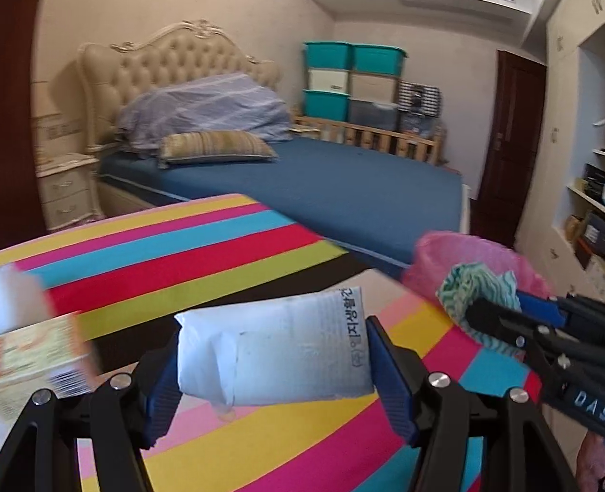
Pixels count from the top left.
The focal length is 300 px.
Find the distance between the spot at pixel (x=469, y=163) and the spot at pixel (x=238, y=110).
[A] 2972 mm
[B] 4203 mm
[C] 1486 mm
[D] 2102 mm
[A] 2972 mm

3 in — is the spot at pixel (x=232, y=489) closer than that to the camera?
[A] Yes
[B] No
[B] No

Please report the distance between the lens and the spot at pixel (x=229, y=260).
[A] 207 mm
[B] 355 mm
[B] 355 mm

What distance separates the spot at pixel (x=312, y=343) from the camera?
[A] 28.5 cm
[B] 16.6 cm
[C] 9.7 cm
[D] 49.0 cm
[C] 9.7 cm

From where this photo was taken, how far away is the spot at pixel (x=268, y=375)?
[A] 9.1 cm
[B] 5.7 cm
[A] 9.1 cm

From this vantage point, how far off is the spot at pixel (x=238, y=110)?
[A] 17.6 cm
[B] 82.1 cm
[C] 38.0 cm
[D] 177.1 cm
[D] 177.1 cm

